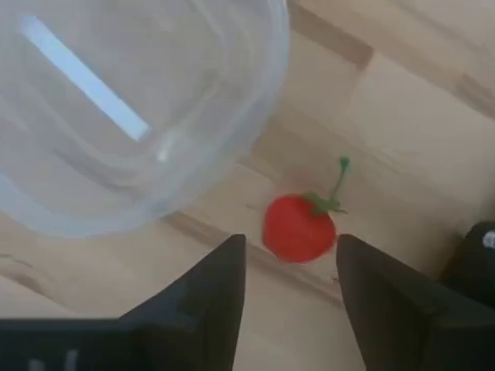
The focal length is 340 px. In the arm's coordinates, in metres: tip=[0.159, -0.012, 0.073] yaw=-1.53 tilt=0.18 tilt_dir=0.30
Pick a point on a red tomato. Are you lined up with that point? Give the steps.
Red tomato: pixel (299, 227)
Spot straight below the gripper: (290, 190)
Offset right in the image ~ 0.004 m
Offset up in the image ~ -0.015 m
Image right, in the arm's axes = (cos(yaw), sin(yaw)) = (cos(-1.53), sin(-1.53)) = (0.041, -0.999)
Image up, in the arm's axes = (-sin(yaw), cos(yaw)) = (0.999, 0.041)
Move = offset right * image right + offset up * image up = 0.004 * (0.041, -0.999) + (-0.015) * (0.999, 0.041) = (-0.015, -0.005) m
Goal = tip + move = (0.159, -0.012) + (-0.015, -0.005) = (0.144, -0.017) m
Length of the move = sqrt((-0.015)**2 + (-0.005)**2) = 0.016 m
Lined up (within 0.02 m)? 0.016 < 0.02, so yes
